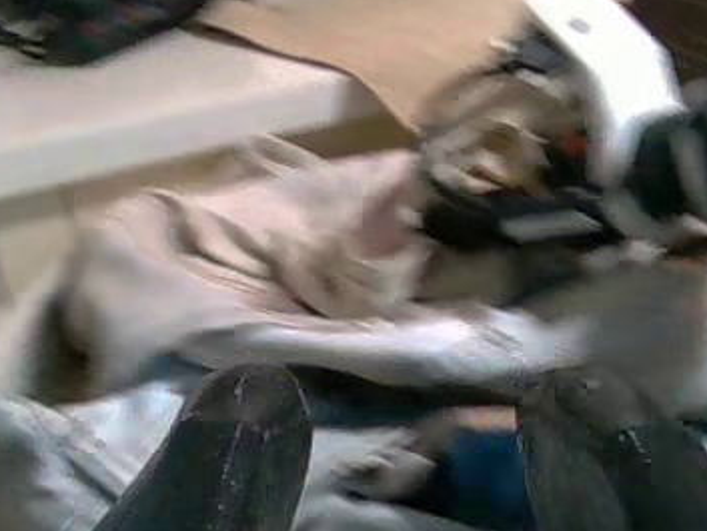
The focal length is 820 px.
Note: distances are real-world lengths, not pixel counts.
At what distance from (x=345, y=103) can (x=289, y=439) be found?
0.568m

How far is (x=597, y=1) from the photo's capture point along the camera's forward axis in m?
0.352

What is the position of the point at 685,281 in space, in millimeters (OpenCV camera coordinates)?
(132, 7, 326)

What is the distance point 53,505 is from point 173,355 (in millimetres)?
65

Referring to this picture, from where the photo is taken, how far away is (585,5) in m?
0.349

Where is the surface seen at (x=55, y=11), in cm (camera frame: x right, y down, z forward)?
(-28.7, -24.4, 79.5)

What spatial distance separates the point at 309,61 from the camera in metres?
0.679

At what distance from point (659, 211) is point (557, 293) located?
50 millimetres

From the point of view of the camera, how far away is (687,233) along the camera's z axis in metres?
0.331

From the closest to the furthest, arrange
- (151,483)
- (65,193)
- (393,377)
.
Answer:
(151,483) < (393,377) < (65,193)

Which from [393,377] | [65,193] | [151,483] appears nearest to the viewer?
[151,483]

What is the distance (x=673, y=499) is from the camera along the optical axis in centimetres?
6.7

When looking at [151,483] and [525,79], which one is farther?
[525,79]

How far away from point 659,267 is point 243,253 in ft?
0.654

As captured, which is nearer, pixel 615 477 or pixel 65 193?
pixel 615 477

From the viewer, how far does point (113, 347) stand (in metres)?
0.296

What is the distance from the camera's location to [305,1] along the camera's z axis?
0.851 metres

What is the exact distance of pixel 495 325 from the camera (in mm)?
308

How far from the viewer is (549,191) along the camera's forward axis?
34.4 cm

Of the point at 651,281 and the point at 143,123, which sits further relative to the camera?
the point at 143,123

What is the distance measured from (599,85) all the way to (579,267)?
2.87 inches

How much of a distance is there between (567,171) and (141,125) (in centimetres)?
34.7

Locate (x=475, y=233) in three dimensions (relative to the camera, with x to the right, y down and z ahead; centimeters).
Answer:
(5.3, -1.3, 35.7)
